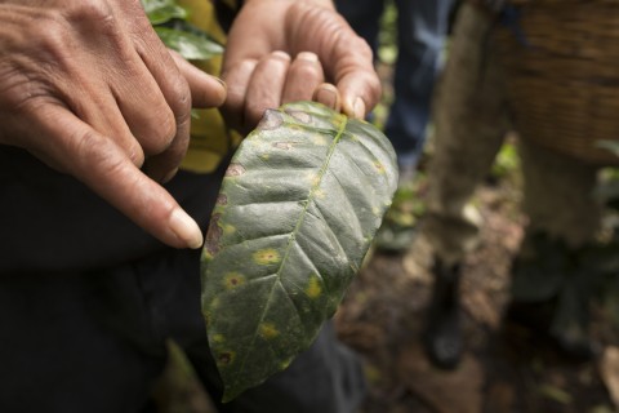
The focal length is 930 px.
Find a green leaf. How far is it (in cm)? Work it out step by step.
Location: (290, 236)
Edges: (223, 399), (339, 115)
Span in the image = √((339 - 223)² + (399 - 115)²) = 307 px
Actual span ≈ 15.0 cm
Distance from the camera = focal length · actual span / span in the image = 930 · 15.0 / 307 = 45.4 cm
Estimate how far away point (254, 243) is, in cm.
45.0
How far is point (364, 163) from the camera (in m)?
0.497
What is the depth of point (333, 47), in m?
0.584
